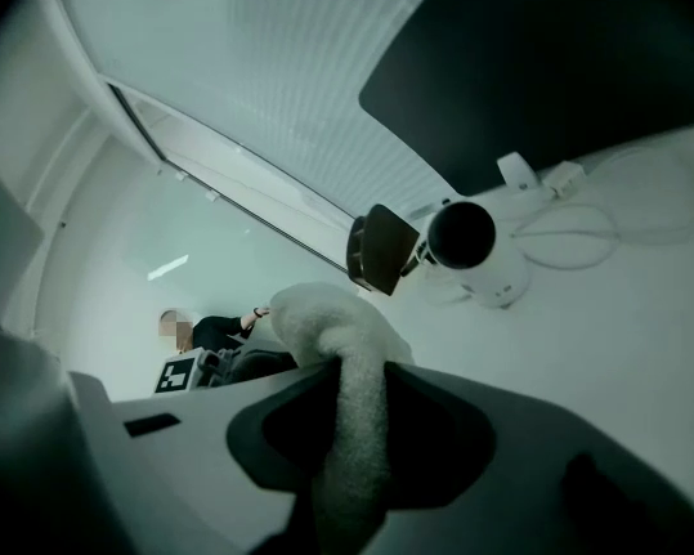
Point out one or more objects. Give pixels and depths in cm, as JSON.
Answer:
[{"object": "cloth", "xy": [349, 417], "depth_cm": 8.9}]

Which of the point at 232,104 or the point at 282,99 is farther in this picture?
the point at 232,104

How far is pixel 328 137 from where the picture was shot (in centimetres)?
37.0

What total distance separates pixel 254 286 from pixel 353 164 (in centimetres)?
128.5

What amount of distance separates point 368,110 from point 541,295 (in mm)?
311

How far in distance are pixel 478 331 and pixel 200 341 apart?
155.6 cm

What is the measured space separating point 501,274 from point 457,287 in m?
0.091

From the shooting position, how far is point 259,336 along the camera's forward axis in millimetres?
1383

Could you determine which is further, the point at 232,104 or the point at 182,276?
the point at 182,276

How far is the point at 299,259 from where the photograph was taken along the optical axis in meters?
1.498

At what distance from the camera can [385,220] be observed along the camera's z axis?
37.1 cm

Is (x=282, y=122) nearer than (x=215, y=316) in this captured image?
Yes

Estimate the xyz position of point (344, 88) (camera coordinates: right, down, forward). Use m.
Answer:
(-0.011, -0.318, 0.247)

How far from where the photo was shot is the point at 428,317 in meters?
0.261

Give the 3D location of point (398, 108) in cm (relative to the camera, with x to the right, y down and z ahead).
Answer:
(6.4, -22.1, 19.8)

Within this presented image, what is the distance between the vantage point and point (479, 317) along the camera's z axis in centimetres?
18.8

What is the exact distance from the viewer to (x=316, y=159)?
17.86 inches

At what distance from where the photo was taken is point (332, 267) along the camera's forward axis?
5.206ft
